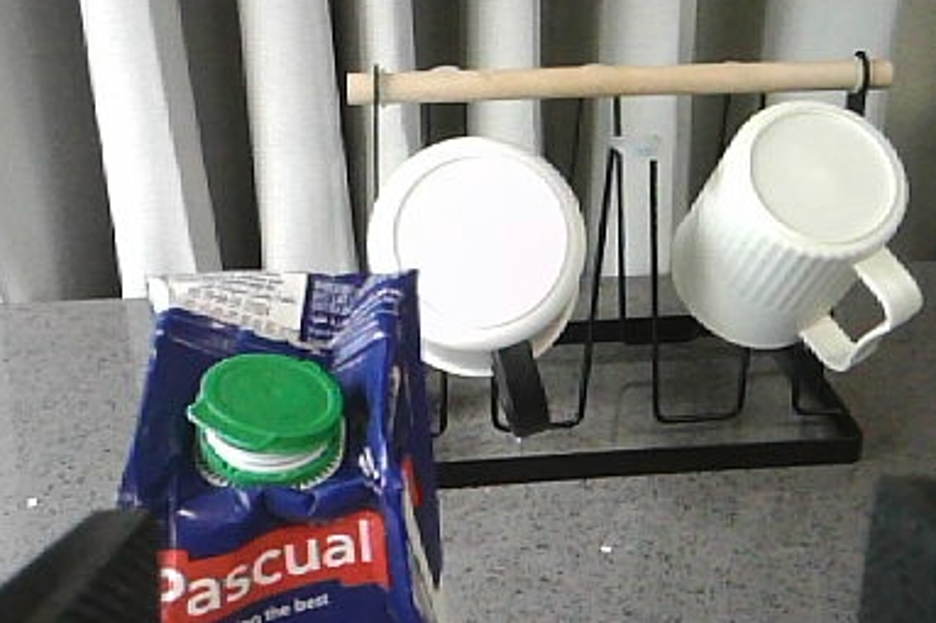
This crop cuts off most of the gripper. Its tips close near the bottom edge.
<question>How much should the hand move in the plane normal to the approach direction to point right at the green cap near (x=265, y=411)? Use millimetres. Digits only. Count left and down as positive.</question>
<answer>[55, 44]</answer>
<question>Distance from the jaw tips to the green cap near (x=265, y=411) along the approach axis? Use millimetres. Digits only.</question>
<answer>129</answer>
